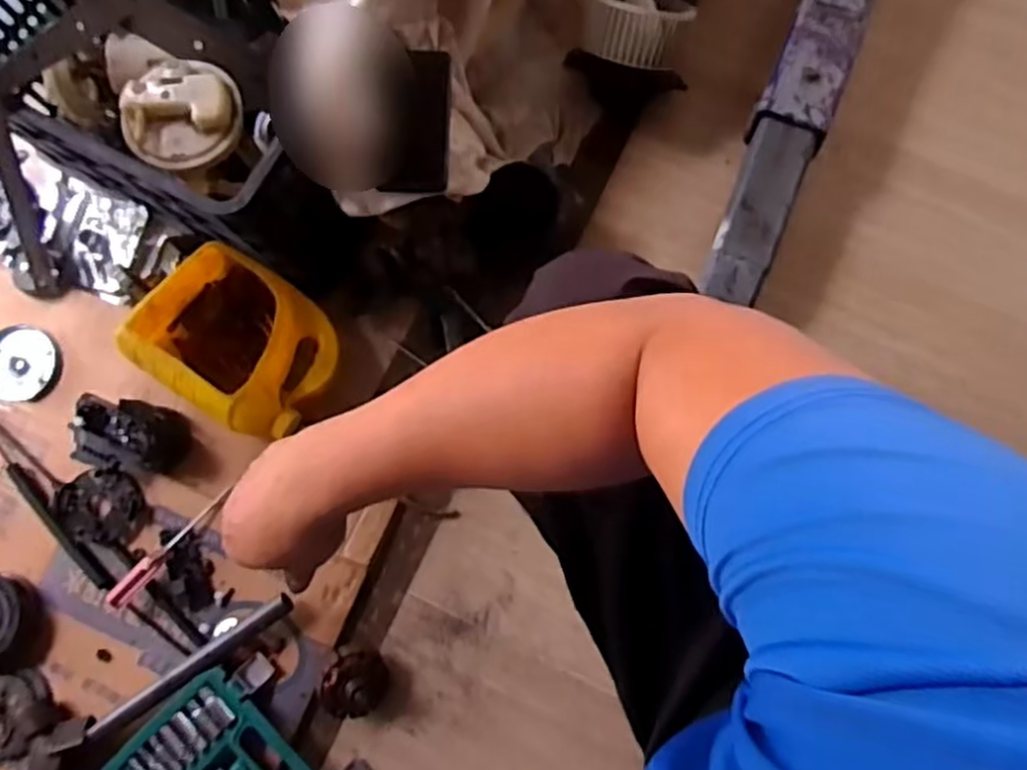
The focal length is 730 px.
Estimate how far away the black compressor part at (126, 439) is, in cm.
88.4
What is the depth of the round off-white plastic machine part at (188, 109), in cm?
75.4
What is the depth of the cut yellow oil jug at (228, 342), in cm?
87.6
